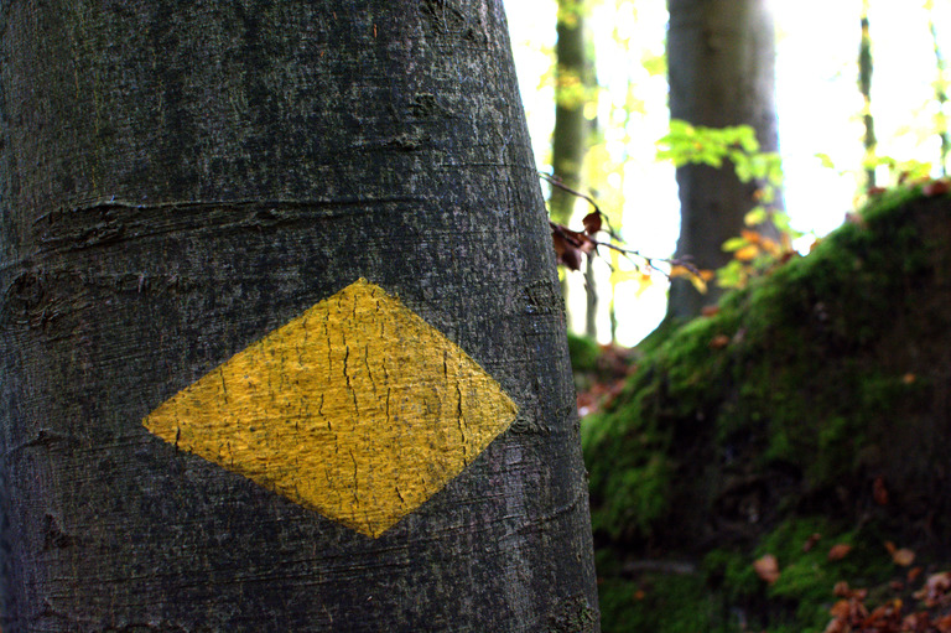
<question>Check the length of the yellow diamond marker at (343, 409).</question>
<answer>around 5.5 in</answer>
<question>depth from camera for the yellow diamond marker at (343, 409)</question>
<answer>around 14.6 in</answer>
